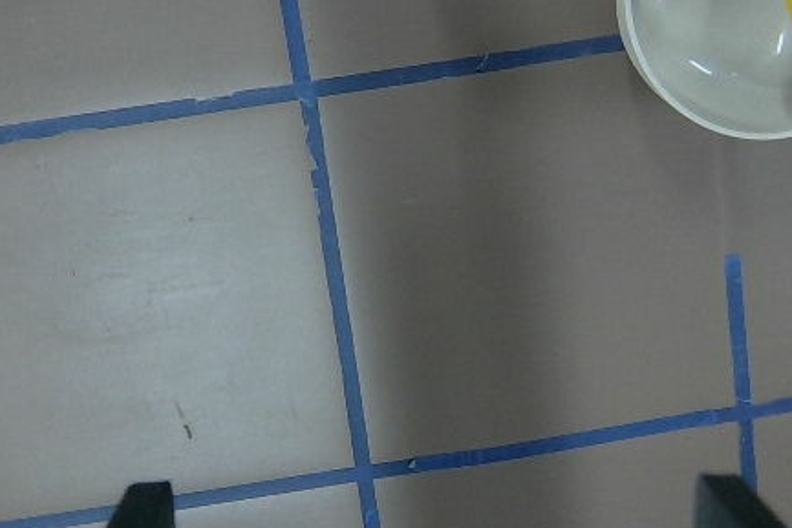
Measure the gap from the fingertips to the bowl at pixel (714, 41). 40.8 centimeters
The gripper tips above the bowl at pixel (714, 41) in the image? no
